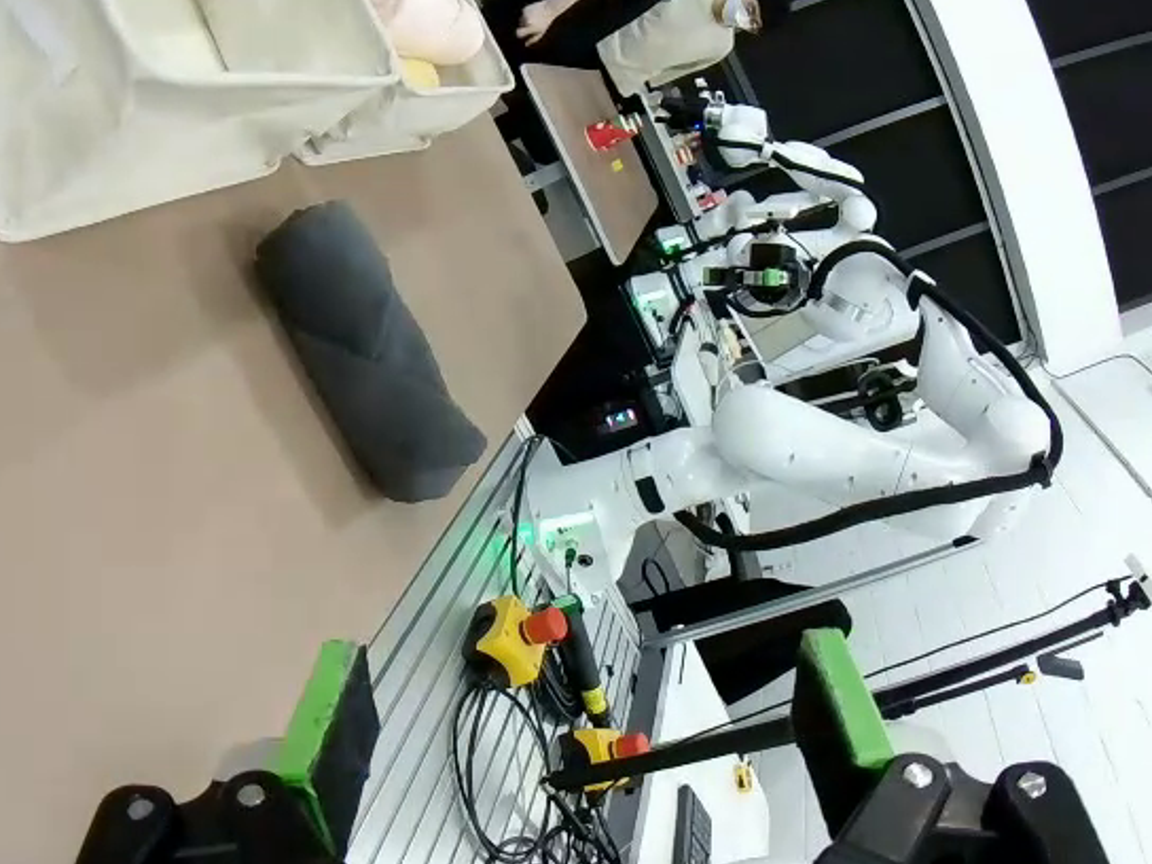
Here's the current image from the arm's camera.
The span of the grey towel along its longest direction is 8.3 inches.
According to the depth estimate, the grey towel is 18.8 inches from the camera.
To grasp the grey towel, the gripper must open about 3.2 inches.
